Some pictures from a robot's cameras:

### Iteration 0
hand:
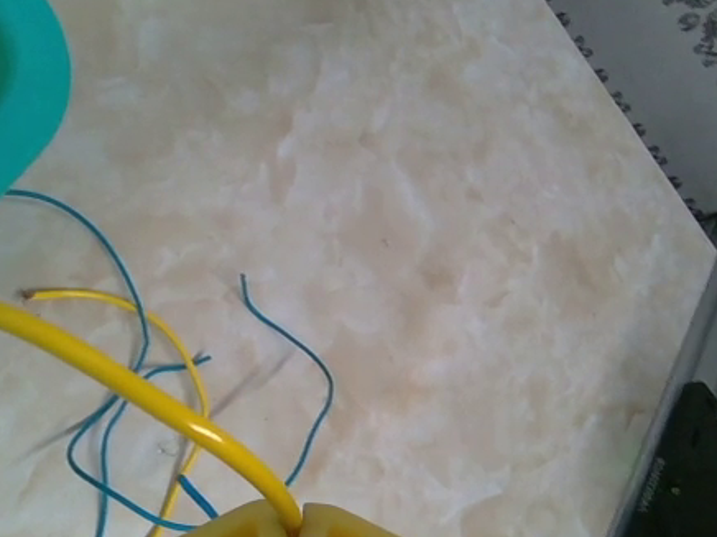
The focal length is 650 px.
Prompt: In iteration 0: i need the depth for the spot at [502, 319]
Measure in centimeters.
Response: 37.2 centimeters


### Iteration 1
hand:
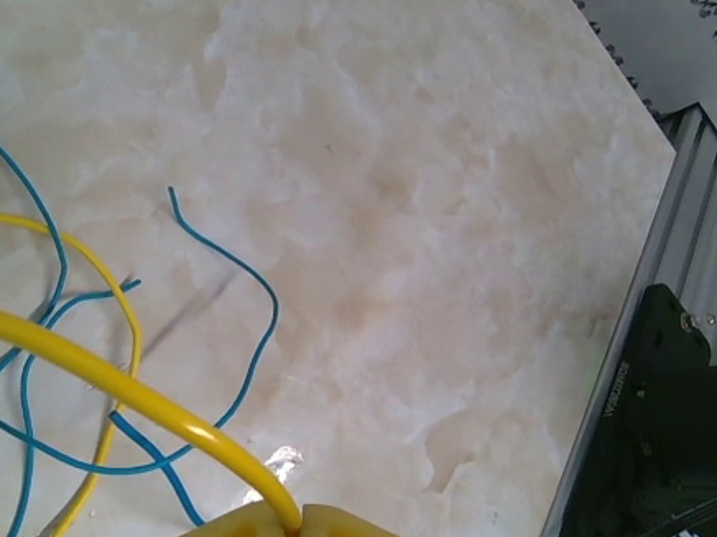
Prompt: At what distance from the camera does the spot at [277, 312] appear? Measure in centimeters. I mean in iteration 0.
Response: 28.4 centimeters

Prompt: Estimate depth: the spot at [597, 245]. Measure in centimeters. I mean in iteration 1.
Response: 43.0 centimeters

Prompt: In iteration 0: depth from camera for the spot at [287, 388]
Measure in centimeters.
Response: 27.5 centimeters

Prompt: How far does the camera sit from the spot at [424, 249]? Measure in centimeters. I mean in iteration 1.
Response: 33.0 centimeters

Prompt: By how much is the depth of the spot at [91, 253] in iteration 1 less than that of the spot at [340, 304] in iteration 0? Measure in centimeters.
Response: 8.7 centimeters

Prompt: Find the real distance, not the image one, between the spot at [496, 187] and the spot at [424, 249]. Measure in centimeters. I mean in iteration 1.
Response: 7.6 centimeters

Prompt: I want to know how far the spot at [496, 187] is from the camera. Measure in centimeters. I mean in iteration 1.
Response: 38.0 centimeters

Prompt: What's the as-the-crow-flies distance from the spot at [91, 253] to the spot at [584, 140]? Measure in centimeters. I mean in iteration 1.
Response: 34.8 centimeters

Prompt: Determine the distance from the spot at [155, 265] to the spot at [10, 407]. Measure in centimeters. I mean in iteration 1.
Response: 7.2 centimeters

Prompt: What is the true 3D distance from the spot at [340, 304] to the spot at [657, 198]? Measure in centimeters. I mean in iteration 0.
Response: 32.4 centimeters

